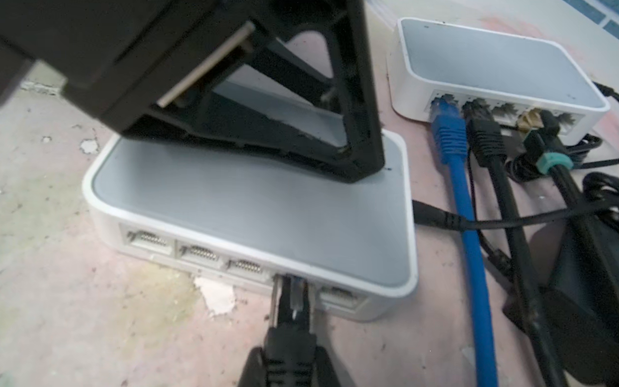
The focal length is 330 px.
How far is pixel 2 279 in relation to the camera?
93 mm

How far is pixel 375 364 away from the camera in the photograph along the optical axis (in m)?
0.11

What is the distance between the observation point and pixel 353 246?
0.11 m

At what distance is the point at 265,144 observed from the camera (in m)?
0.10

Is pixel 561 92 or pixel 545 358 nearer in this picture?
pixel 545 358

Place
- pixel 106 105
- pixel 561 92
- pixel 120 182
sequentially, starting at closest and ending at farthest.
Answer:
1. pixel 106 105
2. pixel 120 182
3. pixel 561 92

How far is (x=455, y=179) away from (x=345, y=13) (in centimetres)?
10.8

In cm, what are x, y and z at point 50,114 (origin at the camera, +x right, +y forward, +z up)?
(-10.4, 12.6, 3.0)

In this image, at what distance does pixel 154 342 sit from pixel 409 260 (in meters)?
0.08

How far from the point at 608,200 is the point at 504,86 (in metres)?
0.06

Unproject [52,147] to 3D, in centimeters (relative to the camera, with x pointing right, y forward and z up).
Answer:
(-9.7, 11.9, 1.6)

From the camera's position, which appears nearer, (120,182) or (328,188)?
(120,182)

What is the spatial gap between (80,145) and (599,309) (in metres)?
0.19

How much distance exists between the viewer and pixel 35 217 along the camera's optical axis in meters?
0.10

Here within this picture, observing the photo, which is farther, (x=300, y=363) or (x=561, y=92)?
(x=561, y=92)

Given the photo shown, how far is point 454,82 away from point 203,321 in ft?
0.49

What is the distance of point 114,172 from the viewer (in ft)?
0.32

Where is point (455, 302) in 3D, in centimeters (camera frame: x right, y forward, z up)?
(5.5, 13.6, -3.8)

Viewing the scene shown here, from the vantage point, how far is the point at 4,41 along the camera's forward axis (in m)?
0.05

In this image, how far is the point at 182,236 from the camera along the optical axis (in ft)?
0.31

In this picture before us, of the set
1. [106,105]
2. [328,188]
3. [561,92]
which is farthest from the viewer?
[561,92]

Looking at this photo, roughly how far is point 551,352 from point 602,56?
345mm

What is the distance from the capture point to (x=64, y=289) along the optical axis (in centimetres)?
9.7
